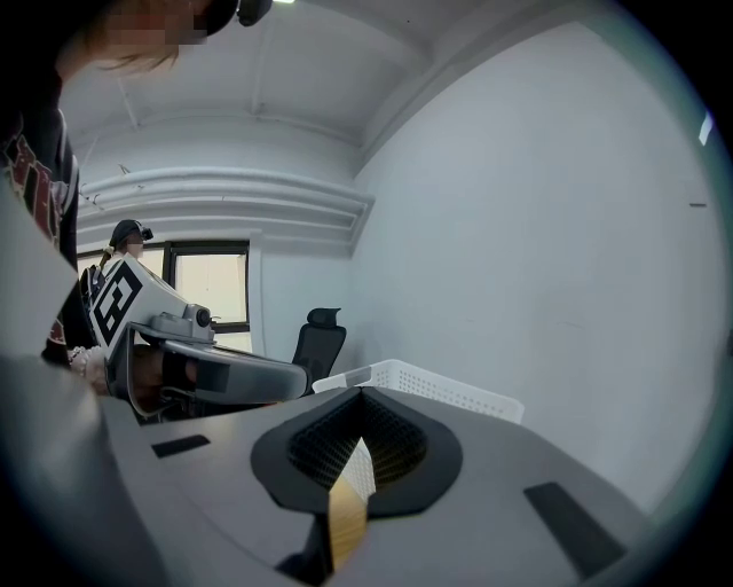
Camera-to-spot at (290, 239) range? Use metres.
=> Roughly 1.6 meters.
Is the spot at (479, 266) nearer to the point the photo was taken from than the spot at (364, 264)?
=> yes
What's farther from the viewpoint: the spot at (336, 165) or the spot at (509, 252)?
=> Farther: the spot at (336, 165)
I need to know: is the spot at (385, 222) over 0.64 meters from the camera?
=> yes
